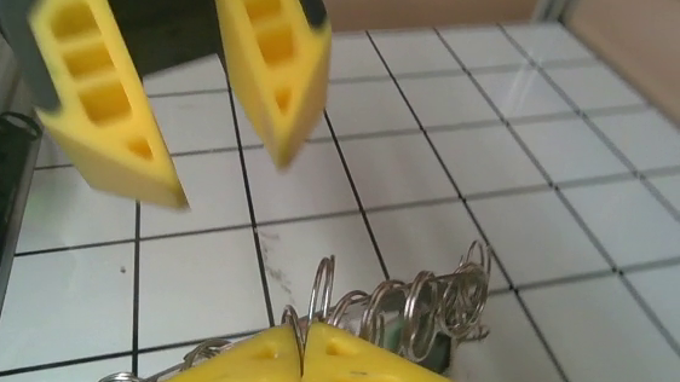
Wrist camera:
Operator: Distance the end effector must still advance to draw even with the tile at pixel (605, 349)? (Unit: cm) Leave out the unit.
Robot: 19.5
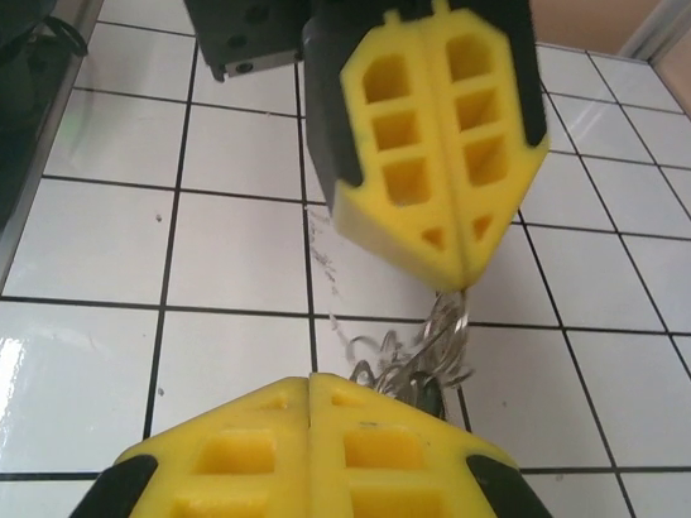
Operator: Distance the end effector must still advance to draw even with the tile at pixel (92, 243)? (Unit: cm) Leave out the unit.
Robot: 23.0
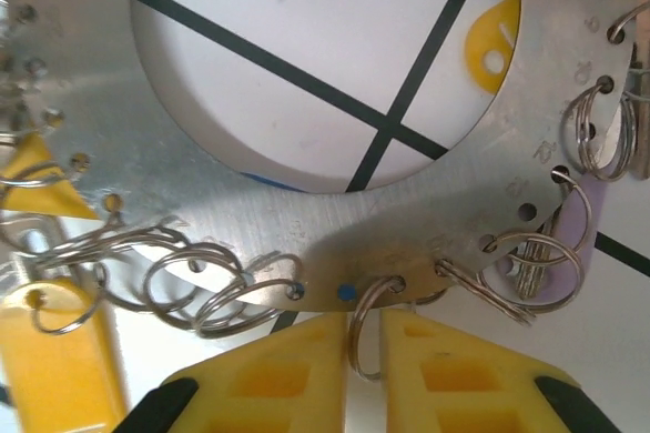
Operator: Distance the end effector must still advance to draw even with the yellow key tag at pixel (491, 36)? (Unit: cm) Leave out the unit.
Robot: 4.2
